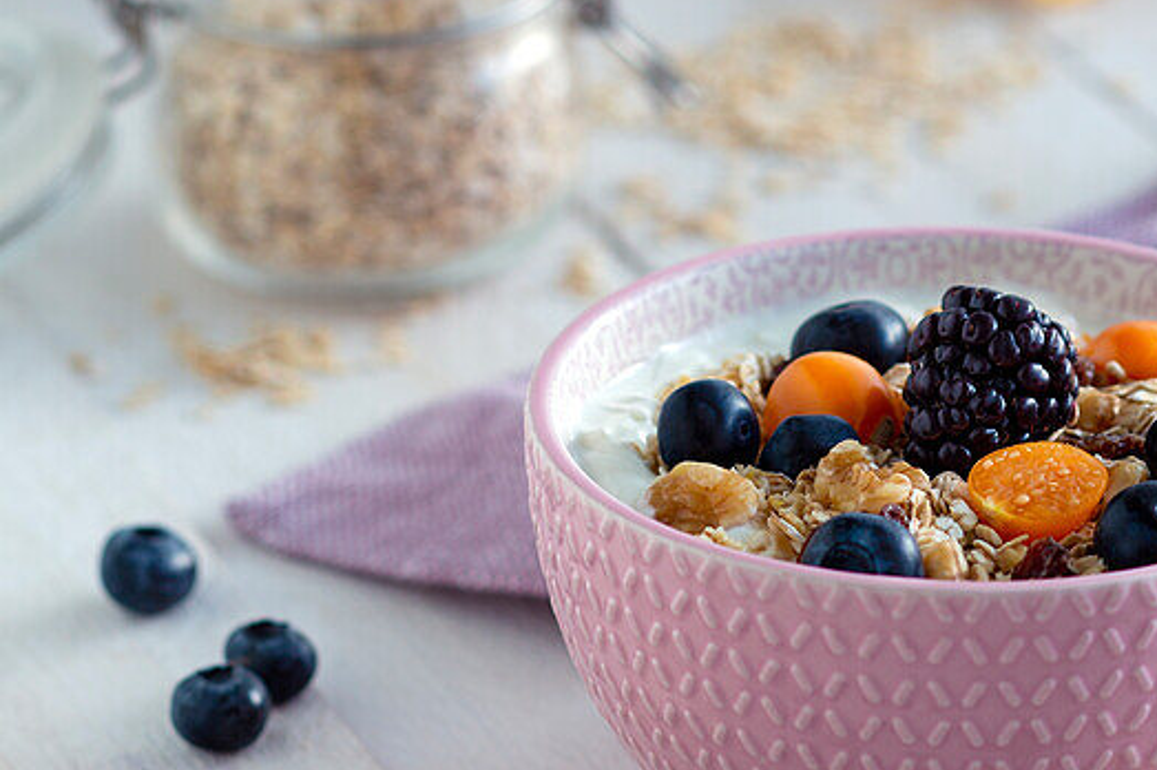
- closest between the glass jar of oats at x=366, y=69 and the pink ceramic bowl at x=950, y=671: the pink ceramic bowl
